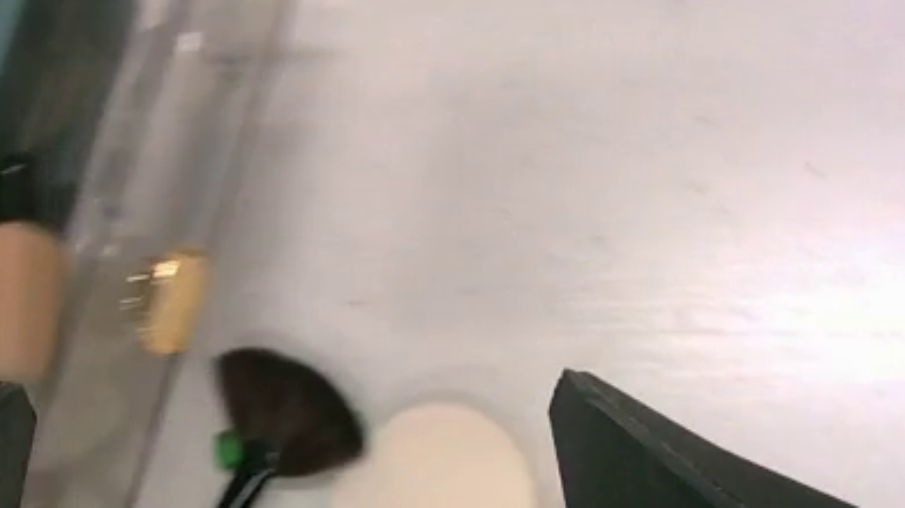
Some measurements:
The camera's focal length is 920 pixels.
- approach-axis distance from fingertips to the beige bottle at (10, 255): 16 cm
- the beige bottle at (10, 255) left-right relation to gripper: left
